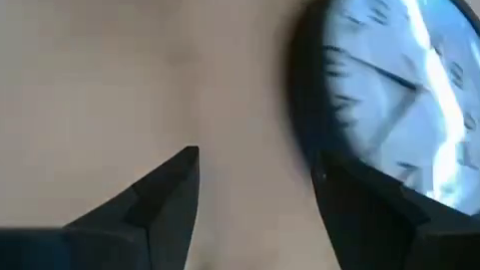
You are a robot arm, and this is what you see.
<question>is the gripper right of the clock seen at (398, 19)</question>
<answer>no</answer>
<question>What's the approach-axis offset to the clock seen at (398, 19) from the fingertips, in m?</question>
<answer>approximately 0.168m</answer>
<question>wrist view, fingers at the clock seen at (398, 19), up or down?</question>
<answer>up</answer>
